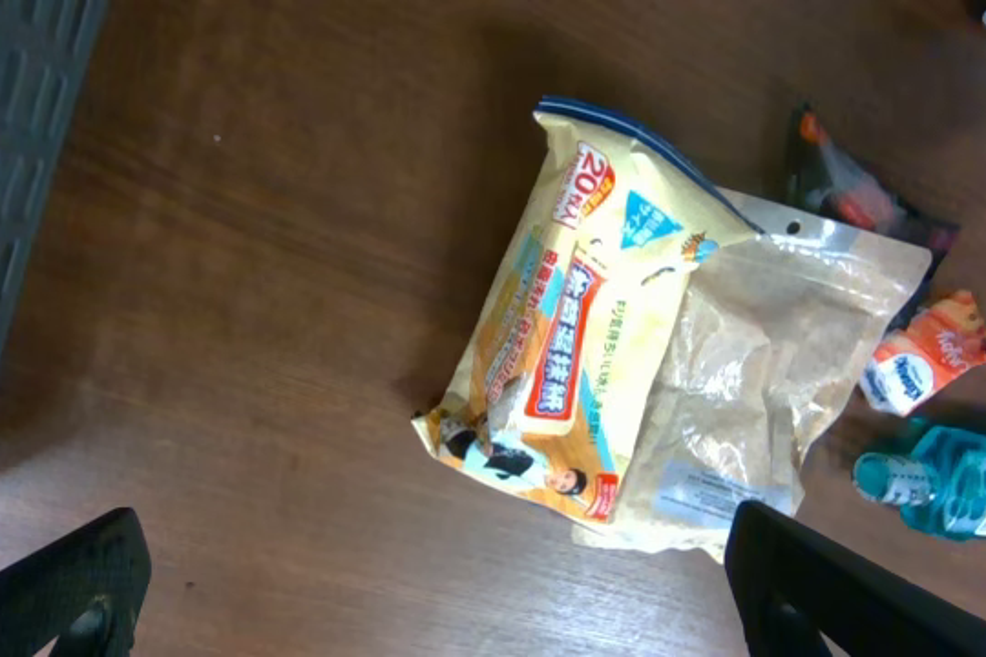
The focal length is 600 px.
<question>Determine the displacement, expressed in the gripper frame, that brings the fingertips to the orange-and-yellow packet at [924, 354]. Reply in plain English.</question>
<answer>Measured from the fingertips in gripper coordinates, the orange-and-yellow packet at [924, 354] lies 28.5 cm right, 9.4 cm down and 23.5 cm forward.</answer>
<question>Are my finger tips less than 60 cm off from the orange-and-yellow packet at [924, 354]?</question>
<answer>yes</answer>
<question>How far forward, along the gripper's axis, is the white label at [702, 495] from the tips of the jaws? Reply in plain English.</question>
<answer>In the gripper's forward direction, the gap from the tips to the white label at [702, 495] measures 20.1 cm.</answer>
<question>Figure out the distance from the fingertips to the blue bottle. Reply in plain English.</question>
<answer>Measured at the fingertips, my distance to the blue bottle is 40.7 cm.</answer>
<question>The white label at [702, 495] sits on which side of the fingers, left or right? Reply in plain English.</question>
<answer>The white label at [702, 495] lies to the gripper's right.</answer>
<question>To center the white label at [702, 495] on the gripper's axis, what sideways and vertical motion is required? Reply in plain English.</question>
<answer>The in-plane displacement from the gripper axis to the white label at [702, 495] amounts to 15.4 cm right and 17.0 cm down.</answer>
